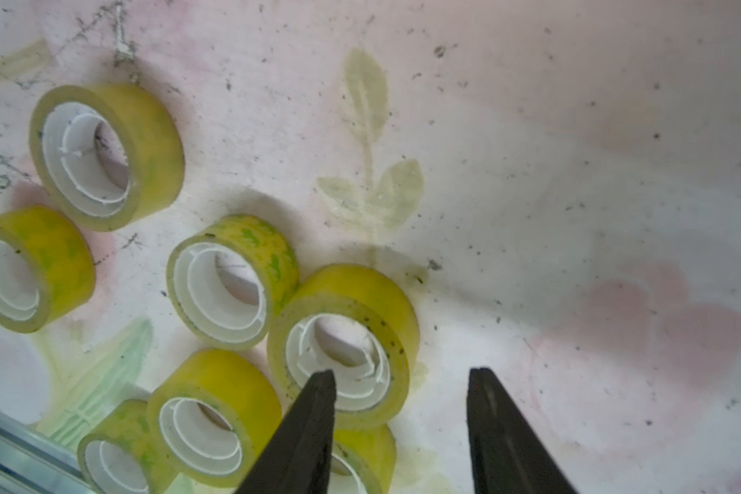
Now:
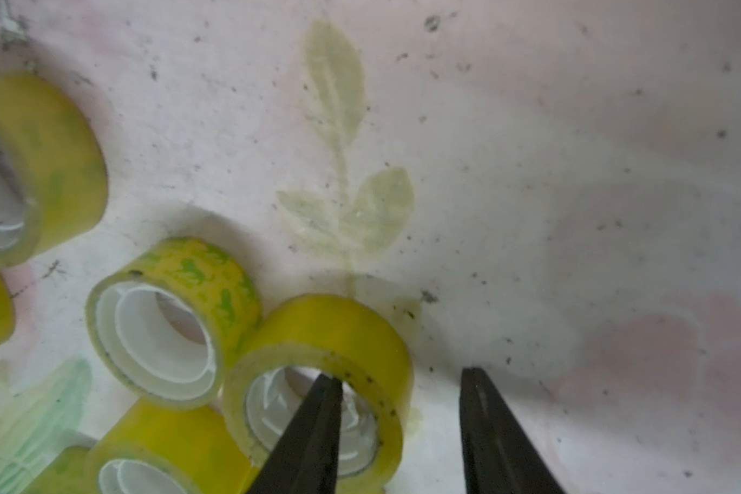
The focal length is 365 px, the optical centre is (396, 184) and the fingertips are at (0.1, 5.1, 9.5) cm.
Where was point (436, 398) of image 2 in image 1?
[440, 354]
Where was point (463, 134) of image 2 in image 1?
[462, 134]
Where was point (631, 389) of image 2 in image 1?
[599, 345]
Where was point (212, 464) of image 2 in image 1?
[253, 405]
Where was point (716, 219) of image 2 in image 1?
[657, 202]
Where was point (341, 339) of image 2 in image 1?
[363, 292]
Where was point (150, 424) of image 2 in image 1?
[204, 369]
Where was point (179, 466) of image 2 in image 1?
[228, 403]
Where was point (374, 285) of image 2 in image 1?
[391, 255]
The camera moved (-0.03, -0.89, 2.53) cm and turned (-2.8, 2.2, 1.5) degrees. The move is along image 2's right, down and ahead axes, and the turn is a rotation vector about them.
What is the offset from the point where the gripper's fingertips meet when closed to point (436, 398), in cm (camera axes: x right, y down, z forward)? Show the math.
Match in image 1: (440, 354)
Lens distortion: small
Corrected for the turn = (440, 354) rotated by (2.8, -2.2, -1.5) degrees = (429, 331)
Disparity in y = 331 - 398 = -67 px
Pixels from centre = 331 - 184 = 147 px
Depth = (focal length * move down - pixels from centre * move ahead) / disparity = (365 * (-0.89) - 147 * 2.53) / (-67) = (-324.85 - 371.91) / (-67) = -696.76 / (-67) = 10.4 cm
Right of the camera ~ 1.1 cm
Down from the camera ~ 5.7 cm
Offset = (right, down, depth) - fingertips = (1.1, 5.7, 10.4) - (0.1, 5.1, 9.5) = (1.0, 0.6, 0.9) cm
Between the fingers? maybe
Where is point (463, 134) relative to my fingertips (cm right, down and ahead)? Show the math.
Match in image 1: (462, 134)
Lens distortion: small
Corrected for the turn = (462, 134) rotated by (2.8, -2.2, -1.5) degrees = (447, 115)
Disparity in y = 115 - 134 = -19 px
Pixels from centre = 115 - 184 = -69 px
Depth = (focal length * move down - pixels from centre * move ahead) / disparity = (365 * (-0.89) - (-69) * 2.53) / (-19) = (-324.85 - (-174.57)) / (-19) = -150.28 / (-19) = 7.9 cm
Right of the camera = (x - centre x) * depth / focal length = (463 - 396) * 7.9 / 365 = 1.5 cm
Down from the camera = (y - centre y) * depth / focal length = (134 - 184) * 7.9 / 365 = -1.1 cm
Offset = (right, down, depth) - fingertips = (1.5, -1.1, 7.9) - (0.1, 5.1, 9.5) = (1.4, -6.2, -1.6) cm
Between the fingers? no
